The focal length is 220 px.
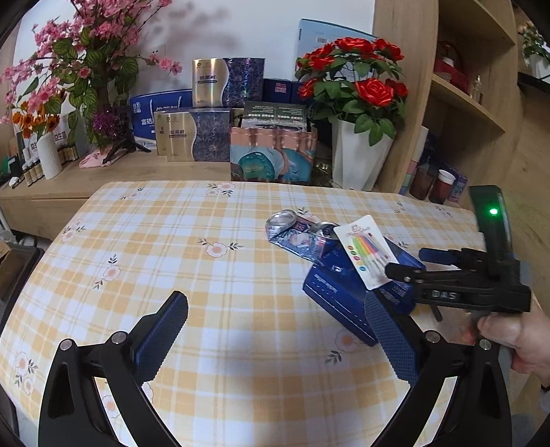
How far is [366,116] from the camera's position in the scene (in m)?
0.387

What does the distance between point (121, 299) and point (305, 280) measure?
9.54 inches

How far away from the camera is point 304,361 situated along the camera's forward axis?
0.196 metres

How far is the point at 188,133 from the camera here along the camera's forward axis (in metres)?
0.585

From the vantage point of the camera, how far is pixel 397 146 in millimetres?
495

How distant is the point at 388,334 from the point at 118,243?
378mm

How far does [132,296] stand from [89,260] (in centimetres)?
12.3

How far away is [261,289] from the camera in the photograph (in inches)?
10.60

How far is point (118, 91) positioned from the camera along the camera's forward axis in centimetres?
60.8

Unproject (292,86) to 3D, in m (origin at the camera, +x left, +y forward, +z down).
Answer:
(-0.056, 0.596, -0.431)

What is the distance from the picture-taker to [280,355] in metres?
0.200

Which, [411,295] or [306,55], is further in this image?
[306,55]

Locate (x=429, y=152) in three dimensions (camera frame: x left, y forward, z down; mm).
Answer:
(-650, 722, -303)

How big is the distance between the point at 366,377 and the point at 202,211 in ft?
1.196

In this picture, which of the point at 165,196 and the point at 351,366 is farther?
the point at 165,196

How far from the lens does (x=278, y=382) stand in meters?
0.175

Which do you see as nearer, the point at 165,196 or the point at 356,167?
the point at 165,196
